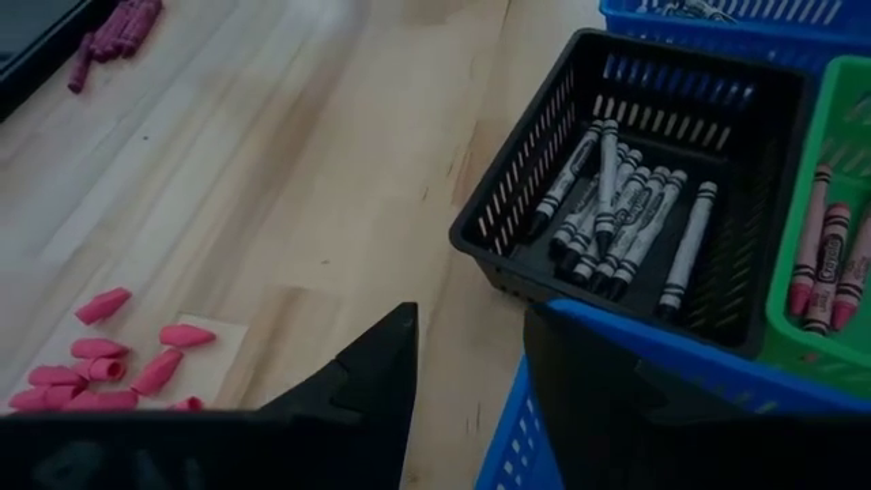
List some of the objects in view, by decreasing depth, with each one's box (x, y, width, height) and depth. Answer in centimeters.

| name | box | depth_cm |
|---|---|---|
| white crayon | [536, 120, 67, 99] | 24.0 |
| pink eraser cap | [75, 287, 57, 38] | 23.9 |
| black plastic basket | [450, 30, 362, 327] | 22.8 |
| pink eraser cap | [71, 339, 58, 20] | 22.2 |
| pink eraser cap | [159, 324, 57, 23] | 22.2 |
| pink eraser cap | [29, 366, 58, 21] | 21.7 |
| green plastic basket | [759, 56, 112, 341] | 21.6 |
| pink crayon | [72, 358, 55, 23] | 21.5 |
| white crayon | [614, 170, 73, 117] | 21.3 |
| pink eraser cap | [131, 348, 53, 47] | 21.3 |
| pink eraser cap | [8, 387, 40, 24] | 20.9 |
| pink crayon | [803, 203, 48, 132] | 20.5 |
| pink eraser cap | [169, 396, 35, 15] | 20.4 |
| white crayon | [659, 182, 58, 128] | 19.9 |
| pink crayon | [788, 165, 44, 151] | 19.2 |
| pink eraser cap | [788, 284, 23, 33] | 19.0 |
| pink eraser cap | [832, 304, 25, 27] | 18.4 |
| blue plastic basket | [475, 299, 396, 191] | 15.0 |

